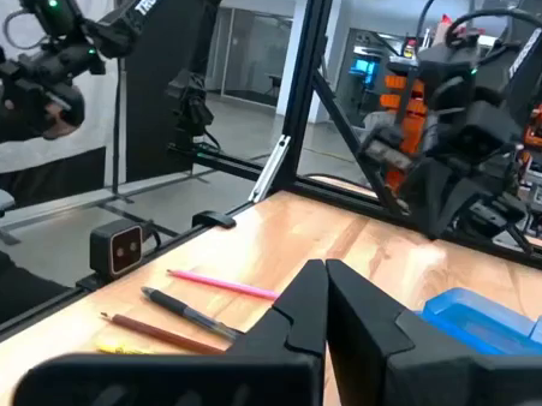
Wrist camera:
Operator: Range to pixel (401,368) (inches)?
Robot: Around 2.1in.
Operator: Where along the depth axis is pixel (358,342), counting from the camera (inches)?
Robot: I'd say 2.8in.
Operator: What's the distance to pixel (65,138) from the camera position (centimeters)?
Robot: 207.2cm.
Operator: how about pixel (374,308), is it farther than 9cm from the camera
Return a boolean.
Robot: False
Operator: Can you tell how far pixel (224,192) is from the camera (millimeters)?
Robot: It's about 2852mm away.
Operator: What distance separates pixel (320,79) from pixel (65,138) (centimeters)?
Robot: I'd say 182.6cm.
